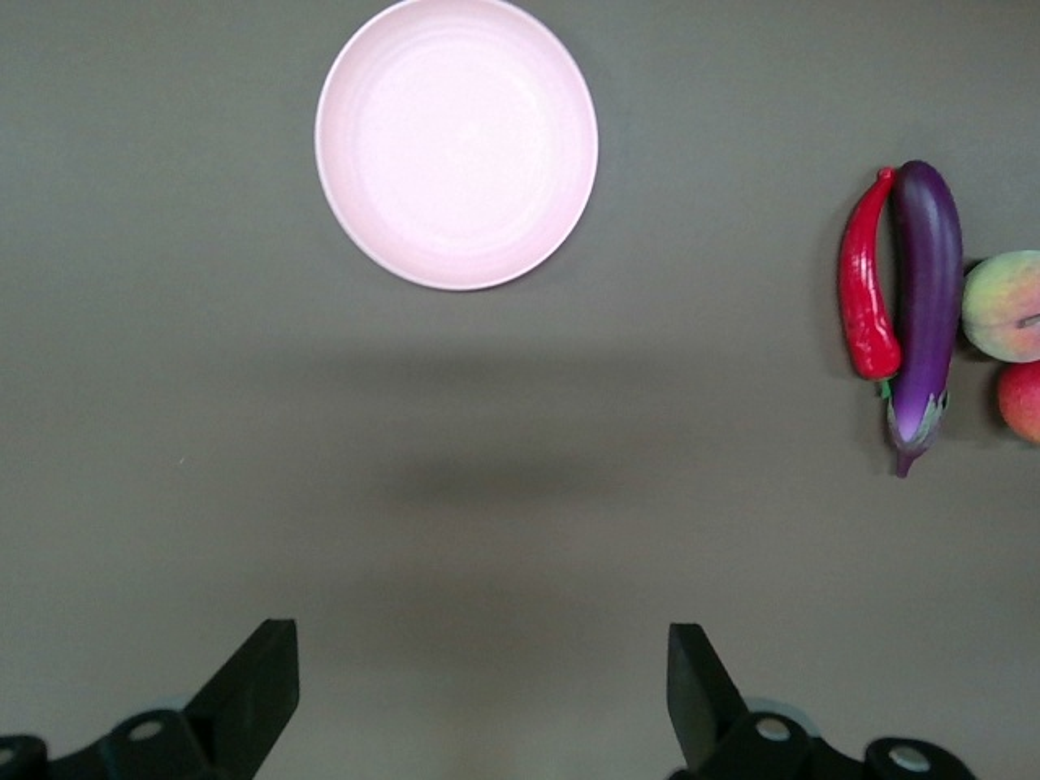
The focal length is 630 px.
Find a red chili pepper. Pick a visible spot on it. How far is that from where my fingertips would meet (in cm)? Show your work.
Where the fingertips would meet: pixel (485, 635), depth ~ 16.4 cm
Red chili pepper: pixel (871, 342), depth ~ 48.4 cm
Ahead = object depth - fingertip depth = 48.4 - 16.4 = 32.0 cm
Right of the fingertips ~ 27.8 cm
Down from the fingertips ~ -10.5 cm
Straight-line distance = sqrt(ahead**2 + right**2 + down**2) = sqrt(32.0**2 + 27.8**2 + (-10.5)**2) = 43.7 cm
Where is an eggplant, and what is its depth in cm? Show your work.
Pixel: (930, 251)
Edges: (922, 454), (929, 165)
Apparent size = sqrt((929 - 922)**2 + (454 - 165)**2) = 289 px
Actual size ~ 22.1 cm
Depth = focal length * actual size / apparent size = 630 * 22.1 / 289 = 48.2 cm
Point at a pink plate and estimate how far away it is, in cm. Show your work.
Pixel: (457, 142)
Edges: (316, 145), (597, 145)
Apparent size = 597 - 316 = 281 px
Actual size ~ 19.7 cm
Depth = focal length * actual size / apparent size = 630 * 19.7 / 281 = 44.2 cm
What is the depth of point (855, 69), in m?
0.459
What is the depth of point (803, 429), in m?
0.519
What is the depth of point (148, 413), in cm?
49.7
